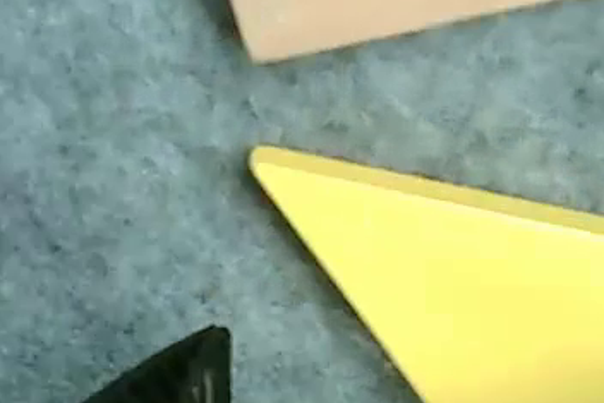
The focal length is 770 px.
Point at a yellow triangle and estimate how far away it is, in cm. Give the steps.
Pixel: (522, 314)
Edges: (393, 360), (590, 214)
Apparent size = √((590 - 393)² + (360 - 214)²) = 245 px
Real size ≈ 3.8 cm
Distance from the camera = focal length × real size / apparent size = 770 × 3.8 / 245 = 11.9 cm
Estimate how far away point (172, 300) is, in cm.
13.4
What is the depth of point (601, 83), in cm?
11.2
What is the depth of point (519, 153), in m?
0.118
